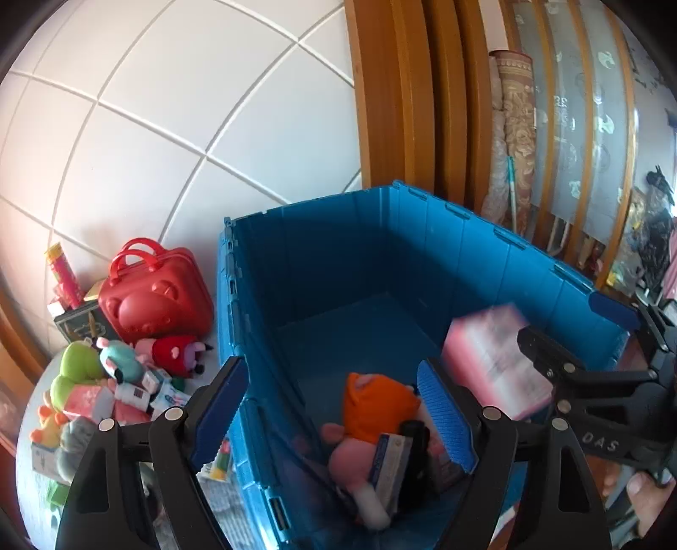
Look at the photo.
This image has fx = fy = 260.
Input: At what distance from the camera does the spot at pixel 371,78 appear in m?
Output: 0.507
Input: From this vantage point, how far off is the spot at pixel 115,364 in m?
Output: 0.361
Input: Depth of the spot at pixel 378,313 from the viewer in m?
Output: 0.632
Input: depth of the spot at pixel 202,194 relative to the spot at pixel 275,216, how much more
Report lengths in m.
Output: 0.122
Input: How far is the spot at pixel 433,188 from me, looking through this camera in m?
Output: 0.711
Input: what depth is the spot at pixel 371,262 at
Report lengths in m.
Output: 0.639
